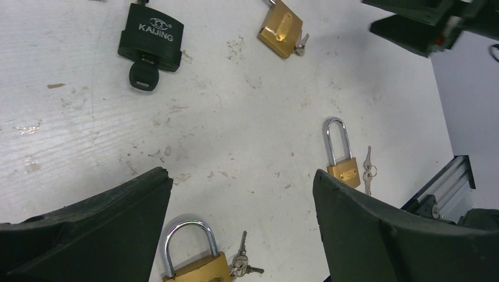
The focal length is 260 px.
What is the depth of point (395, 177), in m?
0.482
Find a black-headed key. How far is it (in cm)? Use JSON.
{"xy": [143, 76], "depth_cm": 24.0}
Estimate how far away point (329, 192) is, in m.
0.115
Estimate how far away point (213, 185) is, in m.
0.291
